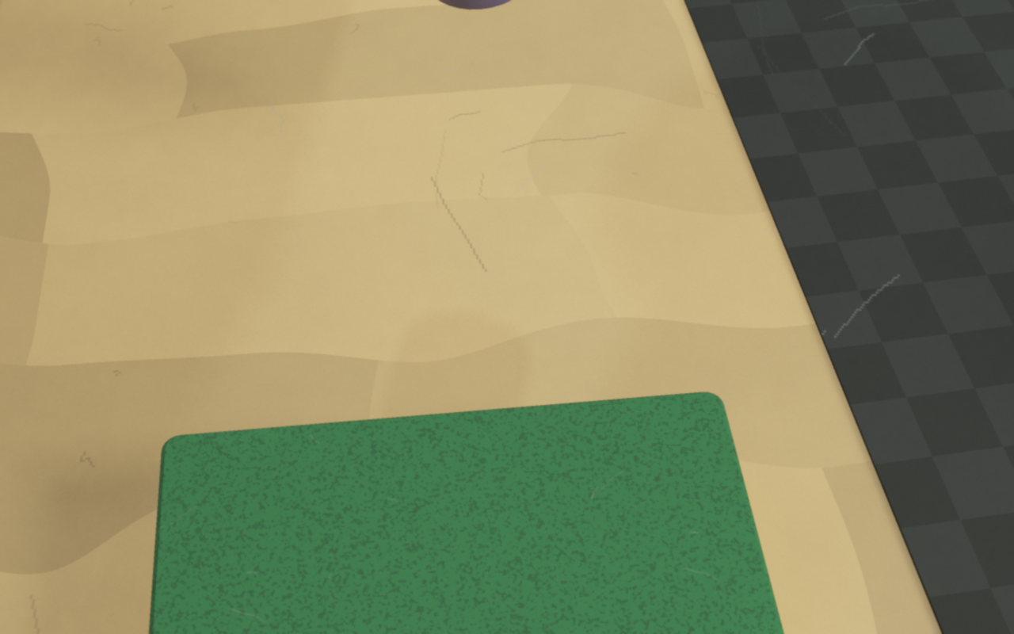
I want to know how far the spot at pixel (429, 129) is from the camera. No need to be exact. Answer in a sentence.
The distance from the camera to the spot at pixel (429, 129) is 0.38 meters.
The spot at pixel (905, 519) closer than 0.2 meters to the lens? (yes/no)
No.
How far is the spot at pixel (341, 623) from where the picture was taken? No need to be exact. Answer in a sentence.
The distance between the lens and the spot at pixel (341, 623) is 0.24 meters.
Is it the spot at pixel (996, 428) or the spot at pixel (689, 614) that's farther from the camera? Answer in a sentence.
Given the spot at pixel (996, 428) and the spot at pixel (689, 614), the farther one from the lens is the spot at pixel (996, 428).
